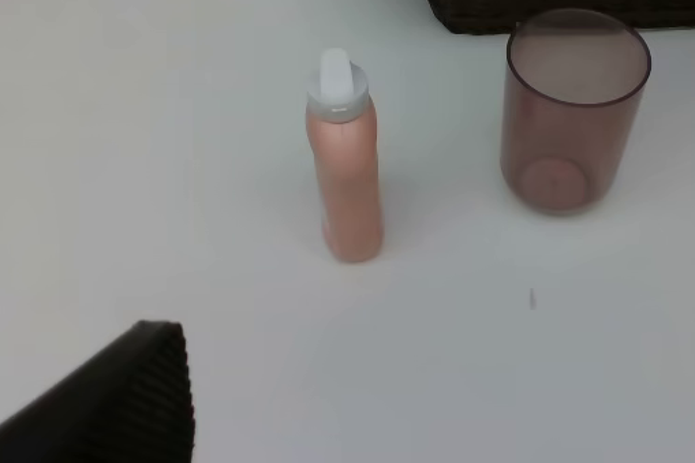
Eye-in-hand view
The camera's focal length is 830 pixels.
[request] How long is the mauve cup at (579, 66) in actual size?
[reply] I'd say 107 mm.
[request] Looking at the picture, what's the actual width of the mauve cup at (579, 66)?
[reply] roughly 64 mm
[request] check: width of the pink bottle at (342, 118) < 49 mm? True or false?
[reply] true
